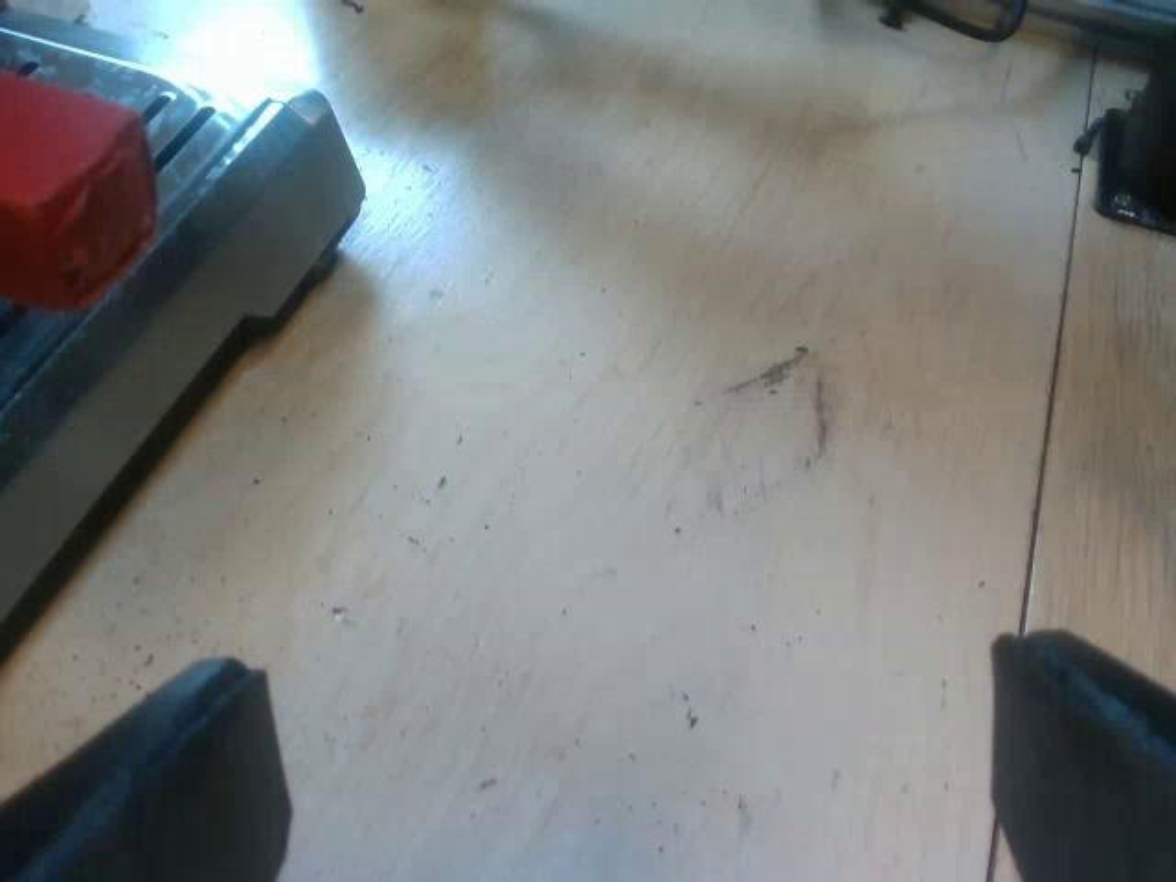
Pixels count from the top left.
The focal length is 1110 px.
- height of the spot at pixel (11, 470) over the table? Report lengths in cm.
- It's 5.1 centimetres up.
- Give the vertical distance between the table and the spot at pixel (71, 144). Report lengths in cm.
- It's 19.3 centimetres up.
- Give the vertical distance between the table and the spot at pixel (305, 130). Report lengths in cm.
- Its height is 5.2 centimetres.
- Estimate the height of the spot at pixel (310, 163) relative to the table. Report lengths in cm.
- It's 4.4 centimetres up.
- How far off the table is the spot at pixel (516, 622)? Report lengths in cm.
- It's 0.0 centimetres up.
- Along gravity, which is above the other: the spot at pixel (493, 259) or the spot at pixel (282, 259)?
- The spot at pixel (282, 259) is higher.
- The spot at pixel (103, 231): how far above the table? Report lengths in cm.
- It's 18.5 centimetres up.
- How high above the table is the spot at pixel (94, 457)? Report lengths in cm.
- It's 3.6 centimetres up.
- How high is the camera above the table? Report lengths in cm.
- The camera is at 26.9 centimetres.
